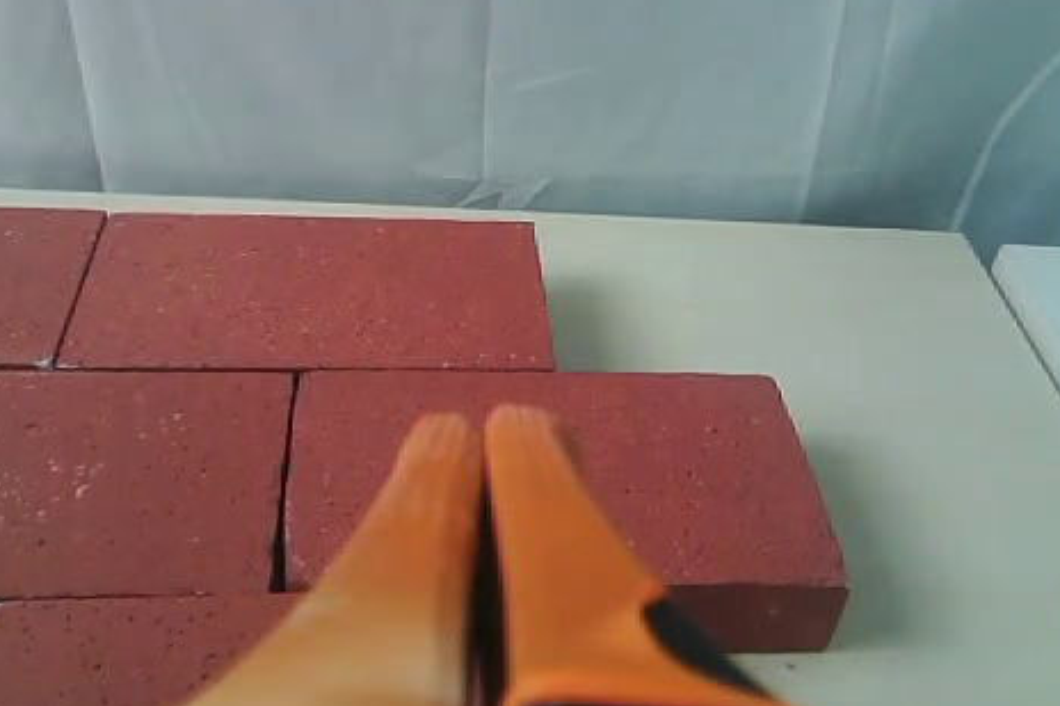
Q: Looking at this picture, how long is the brick at pixel [241, 291]? I need it in inches.
A: 9.2
